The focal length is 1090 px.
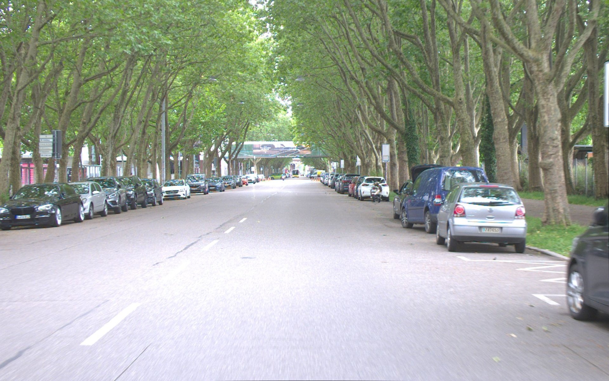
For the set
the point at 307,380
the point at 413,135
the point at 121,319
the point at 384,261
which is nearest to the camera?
the point at 307,380

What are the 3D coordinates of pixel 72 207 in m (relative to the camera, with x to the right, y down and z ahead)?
(-7.58, 0.69, 35.77)

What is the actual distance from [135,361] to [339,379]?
177 centimetres

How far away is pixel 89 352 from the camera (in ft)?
30.5

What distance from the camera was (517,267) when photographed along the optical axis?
19135 millimetres

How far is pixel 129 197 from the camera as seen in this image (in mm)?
46188

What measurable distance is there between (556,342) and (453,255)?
11.7 m

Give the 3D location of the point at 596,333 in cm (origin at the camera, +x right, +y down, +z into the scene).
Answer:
(296, 147, 1096)

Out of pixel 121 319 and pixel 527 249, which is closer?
pixel 121 319

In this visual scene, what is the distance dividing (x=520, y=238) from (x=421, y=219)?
374 inches

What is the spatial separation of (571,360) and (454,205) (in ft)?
51.7

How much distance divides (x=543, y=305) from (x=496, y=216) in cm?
913

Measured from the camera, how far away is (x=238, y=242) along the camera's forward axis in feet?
81.6

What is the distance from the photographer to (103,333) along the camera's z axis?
34.2 ft

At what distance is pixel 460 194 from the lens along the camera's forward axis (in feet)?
79.3

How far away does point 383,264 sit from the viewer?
754 inches

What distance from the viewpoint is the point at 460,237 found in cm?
2252

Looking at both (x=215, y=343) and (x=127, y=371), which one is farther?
(x=215, y=343)

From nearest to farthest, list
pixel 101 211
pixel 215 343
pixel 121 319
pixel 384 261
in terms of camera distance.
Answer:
pixel 215 343 → pixel 121 319 → pixel 384 261 → pixel 101 211

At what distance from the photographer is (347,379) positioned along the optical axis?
816 centimetres

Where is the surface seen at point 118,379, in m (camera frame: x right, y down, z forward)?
(-1.37, 1.43, 8.10)

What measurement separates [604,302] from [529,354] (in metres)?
1.95

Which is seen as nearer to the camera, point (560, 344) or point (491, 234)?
point (560, 344)
